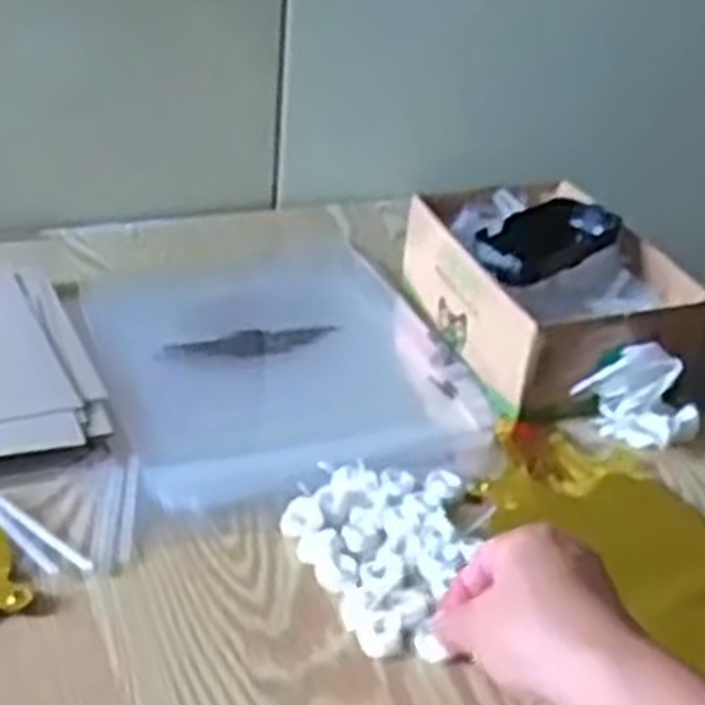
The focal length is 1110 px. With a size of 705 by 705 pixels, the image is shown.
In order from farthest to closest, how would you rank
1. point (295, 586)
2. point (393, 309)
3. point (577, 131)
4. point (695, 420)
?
point (577, 131), point (393, 309), point (695, 420), point (295, 586)

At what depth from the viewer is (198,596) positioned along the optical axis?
0.532 metres

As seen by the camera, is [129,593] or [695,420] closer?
[129,593]

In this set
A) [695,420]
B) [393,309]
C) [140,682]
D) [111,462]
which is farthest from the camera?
[393,309]

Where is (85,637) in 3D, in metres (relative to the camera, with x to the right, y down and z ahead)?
(-0.123, 0.131, 0.501)

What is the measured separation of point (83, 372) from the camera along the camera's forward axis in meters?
0.666

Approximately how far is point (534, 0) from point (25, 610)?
78.3 cm

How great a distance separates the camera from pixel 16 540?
0.545m

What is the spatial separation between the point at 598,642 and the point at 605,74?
0.806m

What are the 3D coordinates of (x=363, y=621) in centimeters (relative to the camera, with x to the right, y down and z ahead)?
(0.5, 12.6, 51.8)

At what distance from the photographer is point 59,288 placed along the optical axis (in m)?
0.755

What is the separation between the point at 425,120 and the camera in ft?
3.760

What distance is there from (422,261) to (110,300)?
0.215m

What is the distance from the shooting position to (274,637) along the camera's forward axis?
1.689 feet

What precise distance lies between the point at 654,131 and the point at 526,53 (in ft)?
0.487

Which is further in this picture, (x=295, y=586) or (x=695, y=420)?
(x=695, y=420)

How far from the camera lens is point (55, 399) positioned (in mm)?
635

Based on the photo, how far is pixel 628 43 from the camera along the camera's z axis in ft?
3.543

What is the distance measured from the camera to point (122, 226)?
85.9 cm

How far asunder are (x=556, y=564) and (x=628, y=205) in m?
0.786

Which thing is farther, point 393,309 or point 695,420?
point 393,309

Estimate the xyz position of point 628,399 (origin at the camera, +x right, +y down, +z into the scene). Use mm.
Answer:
(166, 28, 678)

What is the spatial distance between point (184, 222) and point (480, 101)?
0.385 meters
